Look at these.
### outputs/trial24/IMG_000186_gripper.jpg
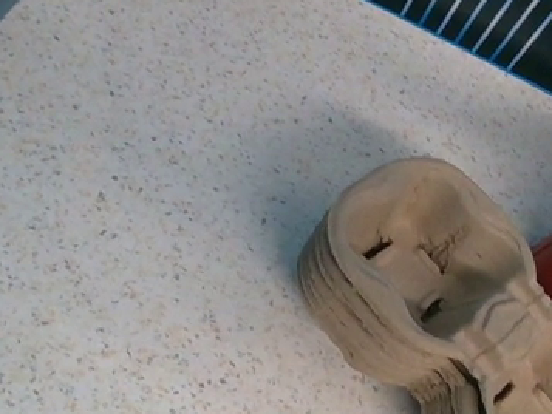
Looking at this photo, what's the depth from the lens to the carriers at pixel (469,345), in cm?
Approximately 29.0 centimetres
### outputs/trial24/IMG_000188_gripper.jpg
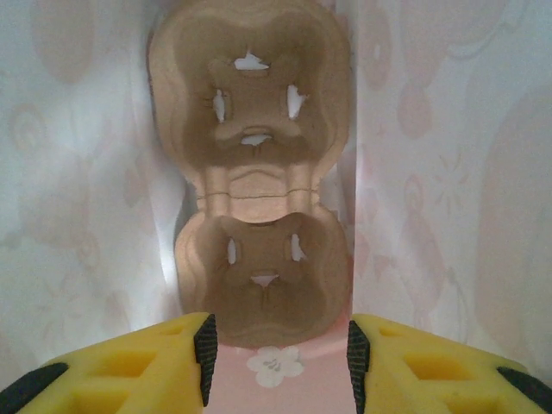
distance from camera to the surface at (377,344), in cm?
Approximately 7.0 centimetres
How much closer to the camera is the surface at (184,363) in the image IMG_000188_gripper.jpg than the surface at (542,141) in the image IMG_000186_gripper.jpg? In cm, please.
43.6 centimetres
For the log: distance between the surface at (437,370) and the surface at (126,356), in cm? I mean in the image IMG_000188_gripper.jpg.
Approximately 6.5 centimetres
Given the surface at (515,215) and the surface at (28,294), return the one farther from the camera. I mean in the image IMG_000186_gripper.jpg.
The surface at (515,215)
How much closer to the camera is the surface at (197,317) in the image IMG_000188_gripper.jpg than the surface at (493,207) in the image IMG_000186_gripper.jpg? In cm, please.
25.1 centimetres
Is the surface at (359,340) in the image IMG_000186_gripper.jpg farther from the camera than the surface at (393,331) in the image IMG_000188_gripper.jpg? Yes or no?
Yes
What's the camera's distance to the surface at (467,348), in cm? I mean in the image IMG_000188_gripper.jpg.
Approximately 6.8 centimetres
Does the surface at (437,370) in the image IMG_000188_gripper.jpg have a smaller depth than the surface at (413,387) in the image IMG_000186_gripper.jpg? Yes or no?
Yes
